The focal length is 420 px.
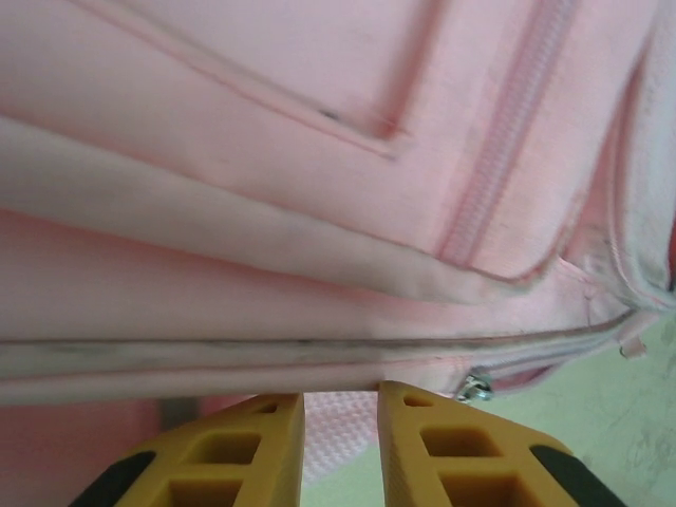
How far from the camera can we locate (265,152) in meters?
0.076

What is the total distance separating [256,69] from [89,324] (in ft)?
0.168

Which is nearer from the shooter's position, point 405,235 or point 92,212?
point 92,212

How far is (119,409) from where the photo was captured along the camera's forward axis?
92 mm

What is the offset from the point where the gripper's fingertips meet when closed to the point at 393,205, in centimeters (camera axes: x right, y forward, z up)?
(1.1, 0.0, 4.5)

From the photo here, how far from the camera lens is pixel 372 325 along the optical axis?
0.096 metres

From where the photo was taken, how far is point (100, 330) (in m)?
0.066

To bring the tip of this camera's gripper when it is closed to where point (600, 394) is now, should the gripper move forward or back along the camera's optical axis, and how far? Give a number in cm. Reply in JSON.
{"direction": "forward", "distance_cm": 24.8}

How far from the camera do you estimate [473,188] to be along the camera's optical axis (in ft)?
0.348

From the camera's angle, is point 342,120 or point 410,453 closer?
point 410,453

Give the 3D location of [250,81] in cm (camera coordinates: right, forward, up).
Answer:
(-1.5, 7.3, 3.0)

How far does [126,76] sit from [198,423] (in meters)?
0.059

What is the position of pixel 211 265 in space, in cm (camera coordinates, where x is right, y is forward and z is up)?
(-2.2, 7.6, -0.2)

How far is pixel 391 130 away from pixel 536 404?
0.265 meters

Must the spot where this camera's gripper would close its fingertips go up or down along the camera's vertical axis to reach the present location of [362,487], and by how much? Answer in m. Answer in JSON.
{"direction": "down", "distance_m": 0.079}

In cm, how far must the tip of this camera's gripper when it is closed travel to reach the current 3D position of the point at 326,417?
3.0

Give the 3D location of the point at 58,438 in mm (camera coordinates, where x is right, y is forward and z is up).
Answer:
(-58, 87, -39)

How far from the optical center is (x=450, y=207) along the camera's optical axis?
10.3cm

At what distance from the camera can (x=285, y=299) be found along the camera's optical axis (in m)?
0.083

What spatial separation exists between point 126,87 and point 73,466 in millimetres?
81

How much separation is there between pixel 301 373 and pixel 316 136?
0.048 metres

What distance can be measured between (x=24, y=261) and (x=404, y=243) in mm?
72

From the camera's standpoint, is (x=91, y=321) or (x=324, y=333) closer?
(x=91, y=321)

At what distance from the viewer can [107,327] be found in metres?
0.066

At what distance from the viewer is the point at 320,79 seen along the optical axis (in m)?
0.080
